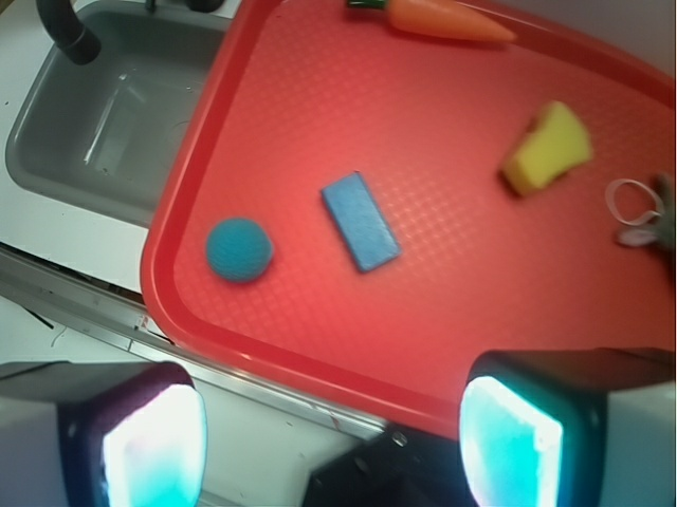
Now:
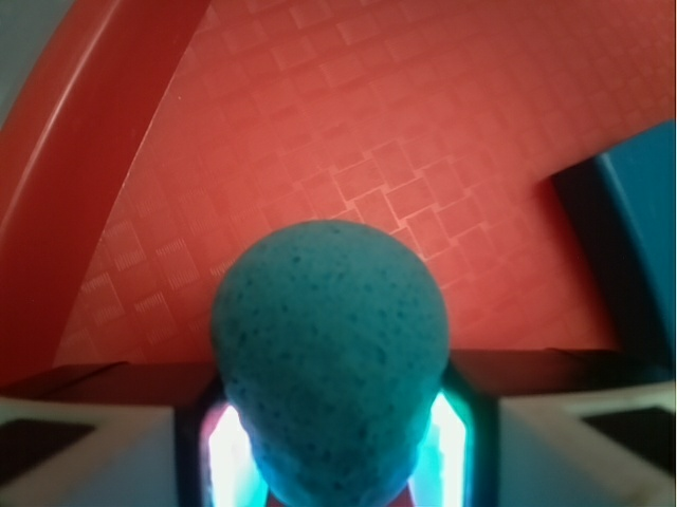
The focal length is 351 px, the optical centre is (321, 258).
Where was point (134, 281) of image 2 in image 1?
[192, 238]
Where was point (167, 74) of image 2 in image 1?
[199, 175]
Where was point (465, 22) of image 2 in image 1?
[296, 144]
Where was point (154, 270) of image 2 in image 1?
[198, 235]
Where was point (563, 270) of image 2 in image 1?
[327, 229]
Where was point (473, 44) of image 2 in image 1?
[299, 152]
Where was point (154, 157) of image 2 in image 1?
[196, 201]
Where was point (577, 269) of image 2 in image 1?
[333, 228]
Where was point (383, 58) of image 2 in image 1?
[266, 162]
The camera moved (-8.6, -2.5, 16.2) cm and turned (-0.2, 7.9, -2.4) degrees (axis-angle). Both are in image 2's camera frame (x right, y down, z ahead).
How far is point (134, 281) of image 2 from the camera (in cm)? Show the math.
Same point in image 1: (192, 238)
Lens distortion: small
Corrected for the turn = (192, 238) rotated by (0.2, -7.9, 2.4) degrees = (135, 229)
Parallax in y = 229 - 281 = -52 px
Pixels from centre = 229 - 258 = -29 px
Depth = (focal length * move down - pixels from centre * move ahead) / parallax = (351 * (-2.5) - (-29) * 16.2) / (-52) = (-877.5 - (-469.8)) / (-52) = -407.7 / (-52) = 7.8 cm
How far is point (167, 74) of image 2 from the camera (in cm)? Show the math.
Same point in image 1: (199, 175)
Lens distortion: too large to triangulate
Estimated depth ~ 7.4 cm
